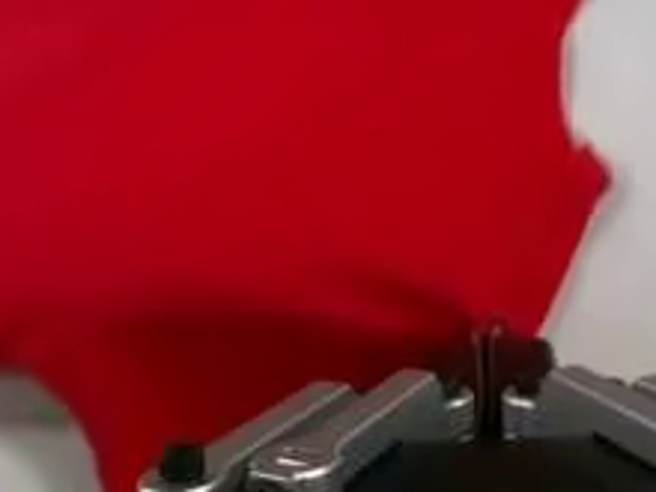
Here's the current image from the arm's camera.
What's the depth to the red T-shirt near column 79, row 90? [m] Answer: About 0.486 m
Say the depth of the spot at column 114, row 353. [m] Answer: About 0.356 m
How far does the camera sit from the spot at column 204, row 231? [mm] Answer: About 404 mm
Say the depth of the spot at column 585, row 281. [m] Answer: About 0.368 m
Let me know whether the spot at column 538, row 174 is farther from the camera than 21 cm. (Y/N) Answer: Y
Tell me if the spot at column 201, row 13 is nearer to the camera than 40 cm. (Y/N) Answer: N
